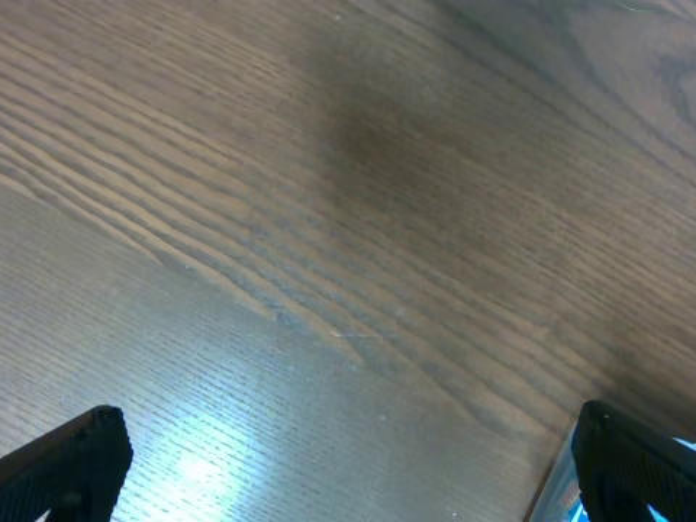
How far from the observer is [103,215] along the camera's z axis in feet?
0.921

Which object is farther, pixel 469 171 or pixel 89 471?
pixel 469 171

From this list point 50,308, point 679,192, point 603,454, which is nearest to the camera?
point 603,454

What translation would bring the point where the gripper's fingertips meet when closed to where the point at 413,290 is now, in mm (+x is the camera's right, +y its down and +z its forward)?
(43, -16, 193)

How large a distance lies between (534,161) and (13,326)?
332 mm

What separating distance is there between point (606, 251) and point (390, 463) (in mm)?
186

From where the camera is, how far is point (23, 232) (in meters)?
0.278

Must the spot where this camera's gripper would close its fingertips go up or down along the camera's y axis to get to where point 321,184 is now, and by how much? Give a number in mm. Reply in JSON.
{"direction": "up", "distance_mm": 80}

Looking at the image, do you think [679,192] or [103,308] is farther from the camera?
[679,192]

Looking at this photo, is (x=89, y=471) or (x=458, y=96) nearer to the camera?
(x=89, y=471)

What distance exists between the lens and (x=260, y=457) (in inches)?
10.97

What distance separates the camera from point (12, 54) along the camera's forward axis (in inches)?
11.11

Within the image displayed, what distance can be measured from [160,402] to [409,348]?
6.01 inches

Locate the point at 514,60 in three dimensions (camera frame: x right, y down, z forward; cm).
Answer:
(10.4, -12.7, 29.7)

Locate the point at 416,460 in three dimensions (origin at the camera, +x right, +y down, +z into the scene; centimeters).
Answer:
(4.1, 12.0, 28.3)

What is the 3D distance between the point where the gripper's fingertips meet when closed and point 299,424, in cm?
19.8

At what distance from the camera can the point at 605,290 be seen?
0.963ft

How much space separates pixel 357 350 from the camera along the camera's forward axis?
0.933 ft

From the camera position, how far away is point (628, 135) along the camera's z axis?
298 millimetres

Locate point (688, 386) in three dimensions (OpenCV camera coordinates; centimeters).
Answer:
(21.1, 7.8, 29.3)

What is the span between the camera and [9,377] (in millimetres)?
274

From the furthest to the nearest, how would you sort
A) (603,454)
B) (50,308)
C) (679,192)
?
(679,192) → (50,308) → (603,454)

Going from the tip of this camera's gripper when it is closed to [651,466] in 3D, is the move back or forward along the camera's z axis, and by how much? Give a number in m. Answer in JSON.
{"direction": "back", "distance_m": 0.024}

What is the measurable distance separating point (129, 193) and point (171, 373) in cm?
11.1

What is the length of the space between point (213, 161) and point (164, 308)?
0.306 ft

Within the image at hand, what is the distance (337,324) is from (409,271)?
0.054 metres

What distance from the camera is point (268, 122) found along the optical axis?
0.946ft
